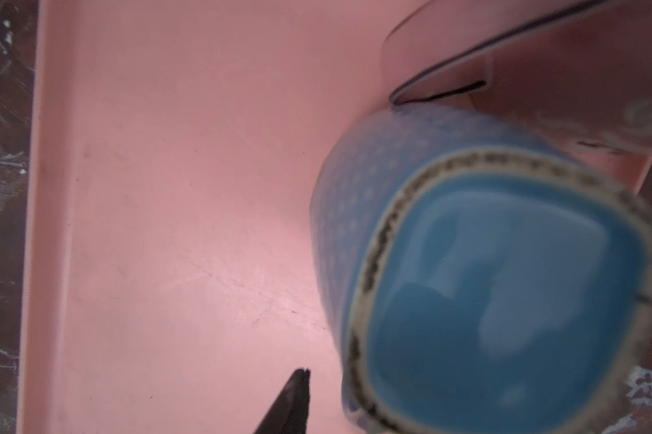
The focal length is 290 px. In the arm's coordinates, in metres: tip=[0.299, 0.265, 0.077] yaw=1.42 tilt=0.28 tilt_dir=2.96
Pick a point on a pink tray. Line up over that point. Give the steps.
Pink tray: at (206, 80)
Where the gripper would land: (357, 291)
Gap right in the image ≈ -0.069 m
Gap up in the image ≈ 0.100 m
Image right, in the arm's axes = (cos(yaw), sin(yaw)) = (cos(1.42), sin(1.42)) = (0.150, 0.989)
Image up, in the arm's axes = (-sin(yaw), cos(yaw)) = (-0.989, 0.150)
Move = gap right × image right + gap up × image up = -0.069 × (0.150, 0.989) + 0.100 × (-0.989, 0.150) = (-0.109, -0.053) m
New position = tip + move = (0.299, 0.265) + (-0.109, -0.053) = (0.190, 0.212) m
Length of the move = √((-0.109)² + (-0.053)²) = 0.121 m
Lined up before the move (within 0.02 m)? 0.121 ≥ 0.02, so no
